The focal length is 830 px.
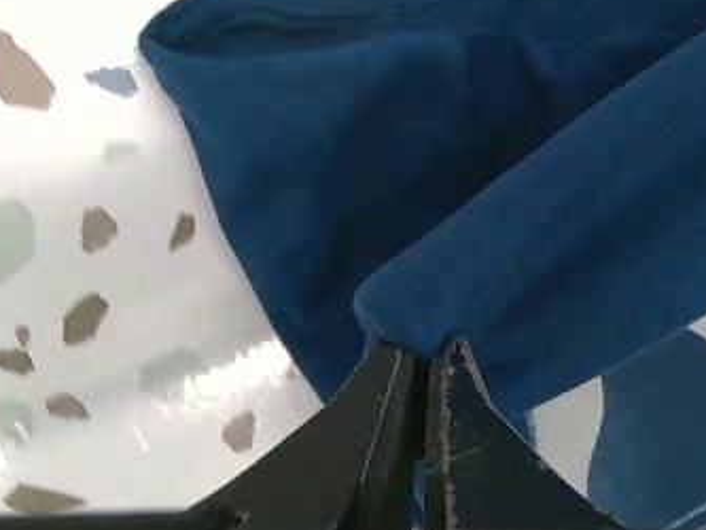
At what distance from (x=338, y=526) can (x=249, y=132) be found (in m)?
0.159

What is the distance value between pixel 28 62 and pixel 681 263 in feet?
0.521

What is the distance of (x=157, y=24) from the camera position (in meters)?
0.212

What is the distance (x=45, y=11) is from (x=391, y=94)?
0.087 m

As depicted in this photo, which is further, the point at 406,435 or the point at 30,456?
the point at 30,456

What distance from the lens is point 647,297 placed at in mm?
157

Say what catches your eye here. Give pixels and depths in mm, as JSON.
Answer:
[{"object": "navy t-shirt", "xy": [480, 98], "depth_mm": 230}]

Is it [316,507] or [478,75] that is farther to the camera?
[478,75]

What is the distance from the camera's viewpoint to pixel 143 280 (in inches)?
8.73

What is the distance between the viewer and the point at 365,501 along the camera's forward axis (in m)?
0.080

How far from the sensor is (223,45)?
216mm

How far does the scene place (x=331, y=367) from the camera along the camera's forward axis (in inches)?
9.24

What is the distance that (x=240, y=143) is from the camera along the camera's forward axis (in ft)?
0.713

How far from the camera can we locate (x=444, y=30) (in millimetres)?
228

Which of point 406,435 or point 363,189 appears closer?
point 406,435

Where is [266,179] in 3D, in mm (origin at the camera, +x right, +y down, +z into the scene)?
(-22, -23, 220)

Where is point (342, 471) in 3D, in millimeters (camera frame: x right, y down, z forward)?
(-1, 21, 88)

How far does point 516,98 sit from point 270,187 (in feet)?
0.244
